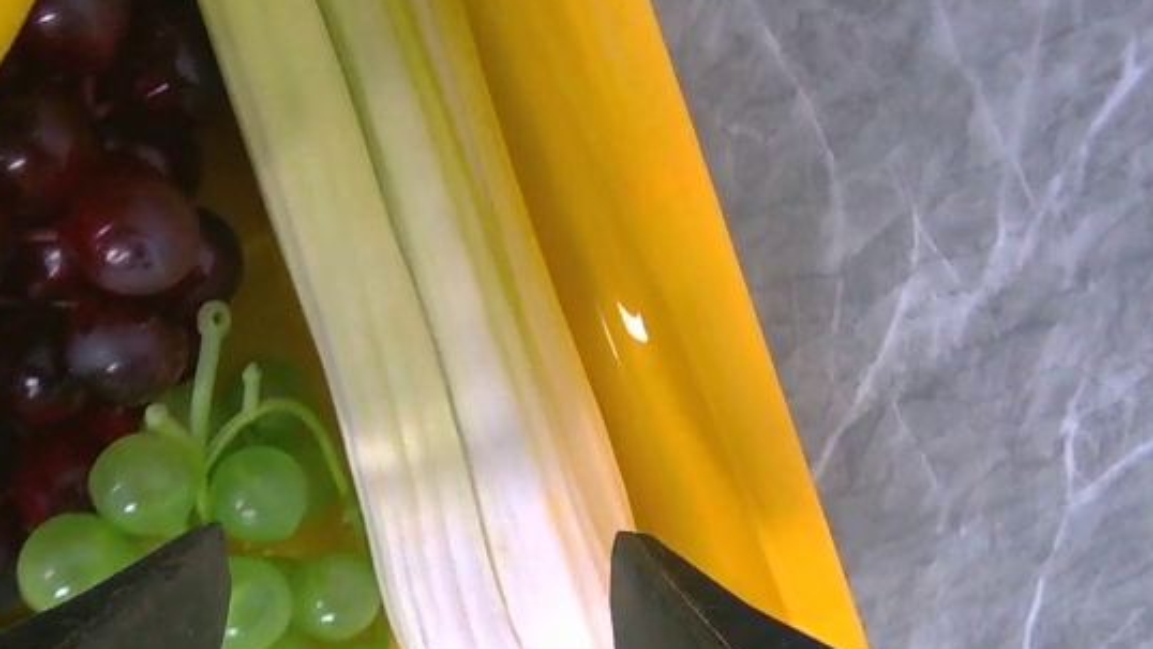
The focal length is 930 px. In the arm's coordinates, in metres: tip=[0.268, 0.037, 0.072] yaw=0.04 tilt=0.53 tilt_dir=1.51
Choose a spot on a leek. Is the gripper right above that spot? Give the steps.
Leek: pixel (431, 352)
Spot straight below the gripper: (418, 488)
Gap right in the image ~ 0.003 m
Gap up in the image ~ 0.025 m
Image right, in the arm's axes = (cos(yaw), sin(yaw)) = (cos(0.04), sin(0.04)) = (0.999, 0.040)
Image up, in the arm's axes = (-sin(yaw), cos(yaw)) = (-0.040, 0.999)
Move = gap right * image right + gap up * image up = 0.003 * (0.999, 0.040) + 0.025 * (-0.040, 0.999) = (0.002, 0.025) m
Goal = tip + move = (0.268, 0.037) + (0.002, 0.025) = (0.270, 0.062) m
Distance to move = sqrt(0.002**2 + 0.025**2) = 0.025 m
Lined up (within 0.02 m)? 0.025 >= 0.02, so no
